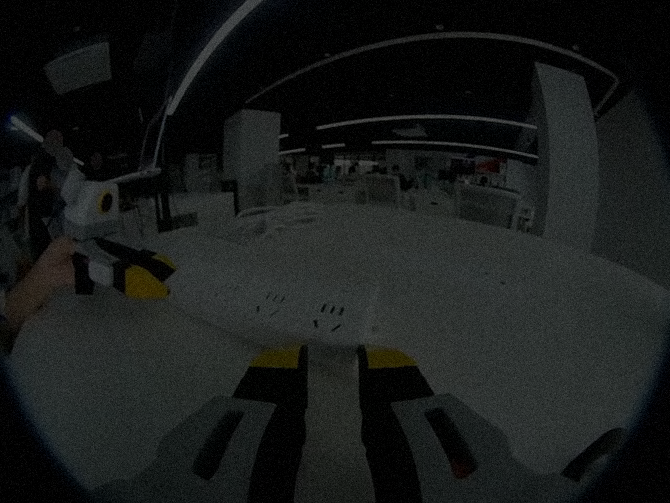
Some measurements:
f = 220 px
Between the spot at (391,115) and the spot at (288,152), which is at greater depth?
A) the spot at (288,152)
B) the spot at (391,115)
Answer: A) the spot at (288,152)
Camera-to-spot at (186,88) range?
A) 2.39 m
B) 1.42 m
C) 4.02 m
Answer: A) 2.39 m
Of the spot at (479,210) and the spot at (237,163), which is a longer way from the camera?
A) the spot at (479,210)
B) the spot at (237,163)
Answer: B) the spot at (237,163)
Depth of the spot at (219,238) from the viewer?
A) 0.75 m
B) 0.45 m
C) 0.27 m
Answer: B) 0.45 m
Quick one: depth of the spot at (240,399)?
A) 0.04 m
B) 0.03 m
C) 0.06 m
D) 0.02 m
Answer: C) 0.06 m
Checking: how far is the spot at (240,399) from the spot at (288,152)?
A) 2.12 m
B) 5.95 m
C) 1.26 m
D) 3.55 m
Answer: B) 5.95 m
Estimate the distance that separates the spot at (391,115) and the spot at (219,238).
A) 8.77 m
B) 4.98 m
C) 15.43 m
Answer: B) 4.98 m
